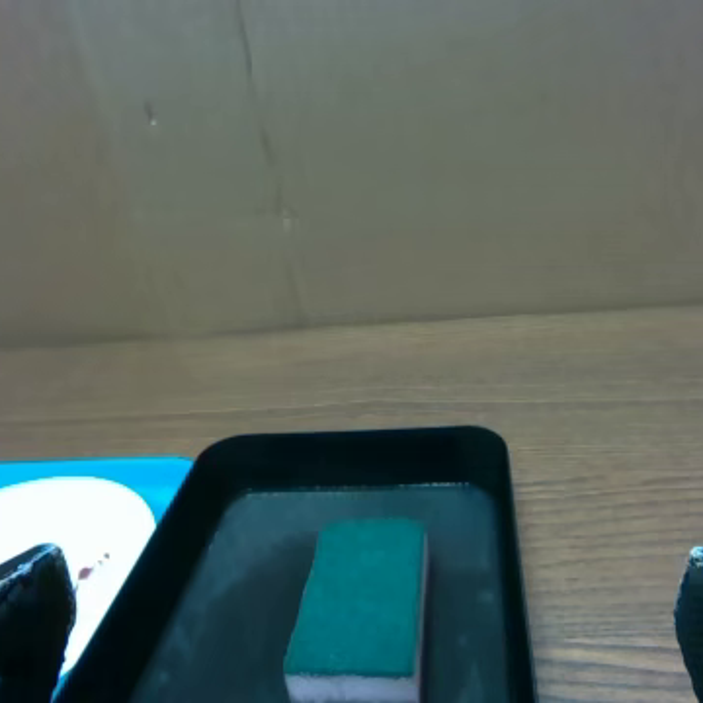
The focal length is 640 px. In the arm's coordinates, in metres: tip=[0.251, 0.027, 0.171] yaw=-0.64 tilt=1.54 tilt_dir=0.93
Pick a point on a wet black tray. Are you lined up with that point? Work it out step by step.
Wet black tray: pixel (188, 645)
Where the gripper would land if lowered straight down: below the picture
Gap right in the picture ≈ -0.115 m
Gap up in the picture ≈ 0.144 m
Picture right, in the arm's axes = (cos(yaw), sin(yaw)) = (cos(-0.64), sin(-0.64)) = (0.802, -0.597)
Picture up, in the arm's axes = (-sin(yaw), cos(yaw)) = (0.597, 0.802)
Move = gap right · picture right + gap up · picture up = -0.115 · (0.802, -0.597) + 0.144 · (0.597, 0.802) = (-0.006, 0.184) m
New position = tip + move = (0.251, 0.027) + (-0.006, 0.184) = (0.245, 0.211) m
Distance to move = √((-0.006)² + 0.184²) = 0.184 m
Lined up (within 0.02 m)? 0.184 ≥ 0.02, so no
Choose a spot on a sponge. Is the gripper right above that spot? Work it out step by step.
Sponge: pixel (352, 655)
Where the gripper would land if lowered straight down: below the picture
Gap right in the picture ≈ -0.027 m
Gap up in the picture ≈ 0.108 m
Picture right, in the arm's axes = (cos(yaw), sin(yaw)) = (cos(-0.64), sin(-0.64)) = (0.802, -0.597)
Picture up, in the arm's axes = (-sin(yaw), cos(yaw)) = (0.597, 0.802)
Move = gap right · picture right + gap up · picture up = -0.027 · (0.802, -0.597) + 0.108 · (0.597, 0.802) = (0.043, 0.103) m
New position = tip + move = (0.251, 0.027) + (0.043, 0.103) = (0.294, 0.130) m
Distance to move = √(0.043² + 0.103²) = 0.112 m
Lined up (within 0.02 m)? 0.112 ≥ 0.02, so no
